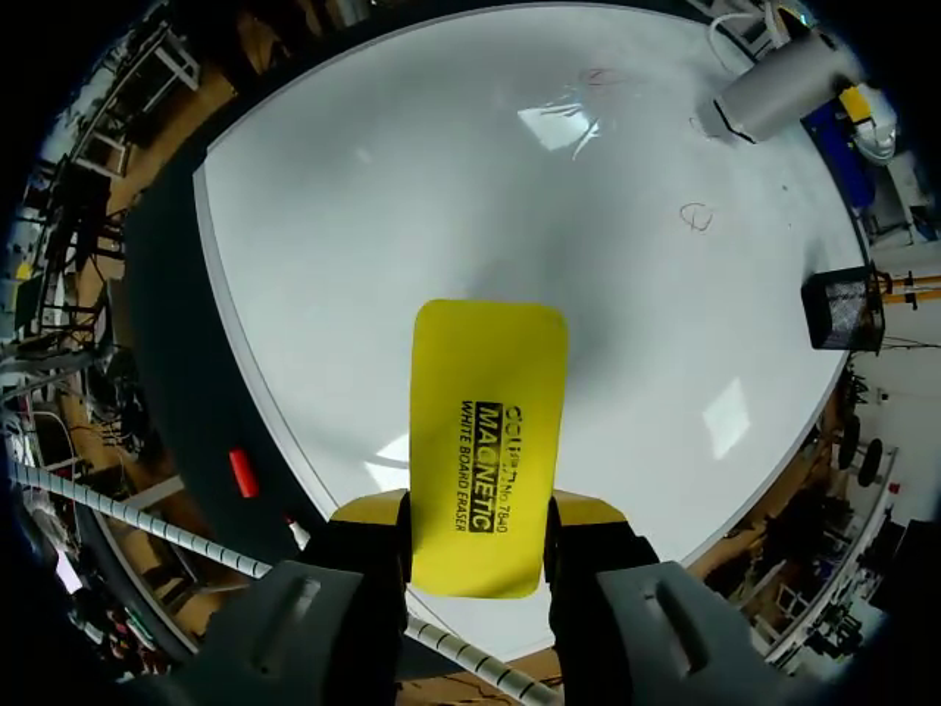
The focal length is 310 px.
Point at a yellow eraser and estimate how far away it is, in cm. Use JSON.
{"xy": [488, 359], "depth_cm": 8.9}
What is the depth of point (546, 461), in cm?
8.7
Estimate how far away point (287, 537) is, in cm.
18.5
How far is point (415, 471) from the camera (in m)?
0.086
